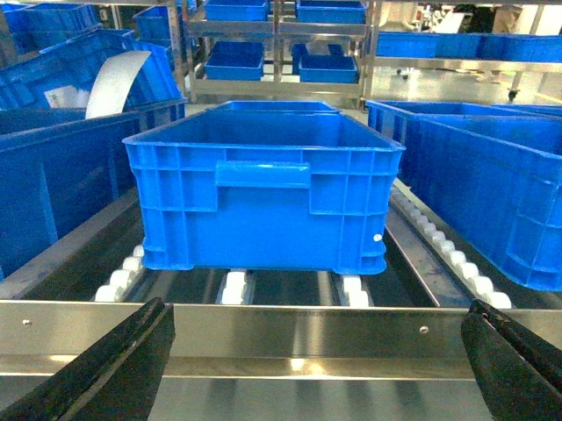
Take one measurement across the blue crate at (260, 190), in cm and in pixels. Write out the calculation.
Real size ~ 28.8 cm
Endpoints: (139, 188), (389, 193)
Apparent size = sqrt((389 - 139)**2 + (193 - 188)**2) = 250 px
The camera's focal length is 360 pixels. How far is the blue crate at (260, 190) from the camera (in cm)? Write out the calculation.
Depth = focal length * real size / apparent size = 360 * 28.8 / 250 = 41.5 cm
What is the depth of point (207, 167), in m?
0.39
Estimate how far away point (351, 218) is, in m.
0.42
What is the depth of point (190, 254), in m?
0.44
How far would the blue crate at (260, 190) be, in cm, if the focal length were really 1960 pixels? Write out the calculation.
Depth = focal length * real size / apparent size = 1960 * 28.8 / 250 = 225.8 cm
